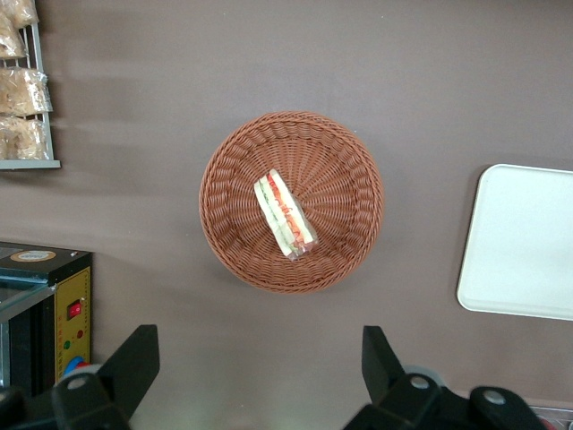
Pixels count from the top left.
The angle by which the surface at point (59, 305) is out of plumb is 0 degrees.
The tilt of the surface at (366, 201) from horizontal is 60 degrees.
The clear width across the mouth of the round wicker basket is 273 millimetres.
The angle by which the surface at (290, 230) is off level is 40 degrees.
